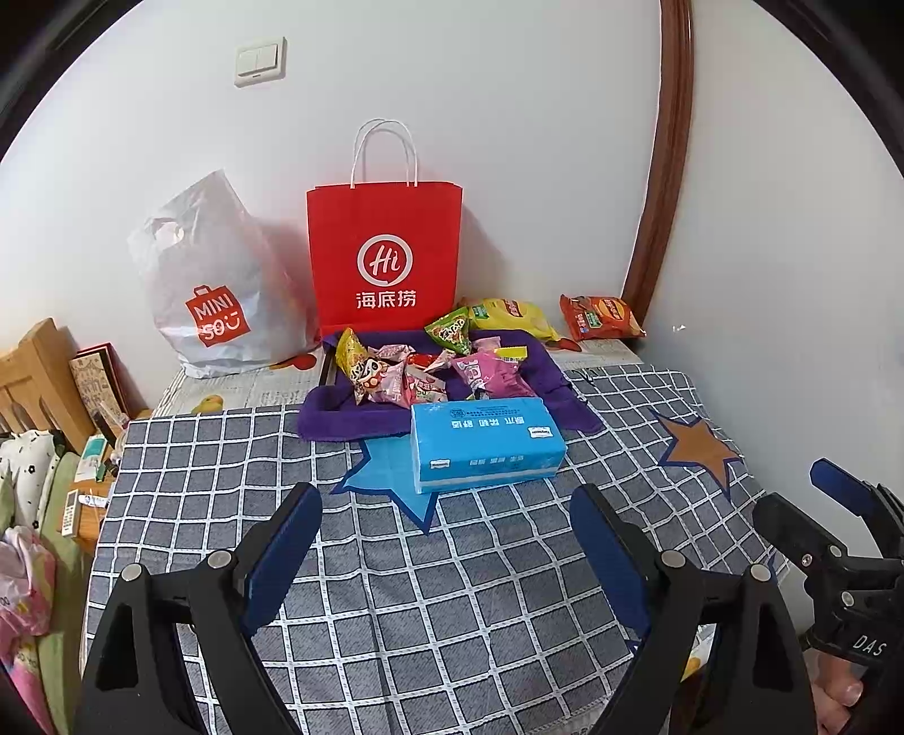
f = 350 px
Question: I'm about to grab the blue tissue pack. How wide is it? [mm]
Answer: 93

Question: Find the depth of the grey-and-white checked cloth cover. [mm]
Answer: 258

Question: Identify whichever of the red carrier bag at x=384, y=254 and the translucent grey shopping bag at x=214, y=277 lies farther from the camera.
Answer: red carrier bag

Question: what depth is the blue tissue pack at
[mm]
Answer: 342

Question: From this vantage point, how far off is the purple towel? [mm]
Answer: 390

